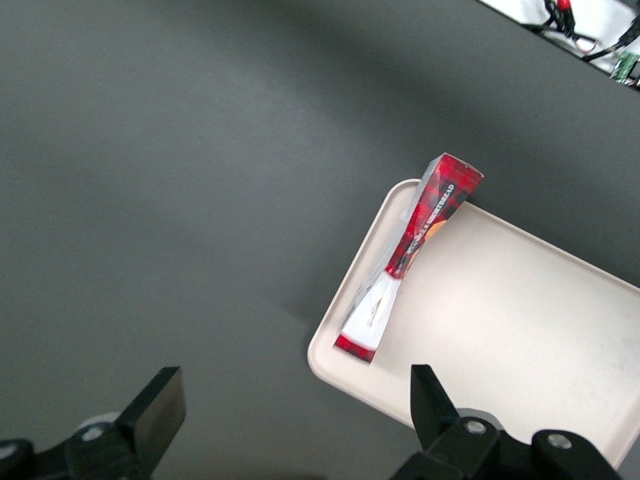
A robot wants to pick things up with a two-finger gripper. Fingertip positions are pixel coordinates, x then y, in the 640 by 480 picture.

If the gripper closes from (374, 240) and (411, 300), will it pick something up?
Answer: Yes

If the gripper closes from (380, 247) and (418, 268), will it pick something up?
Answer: Yes

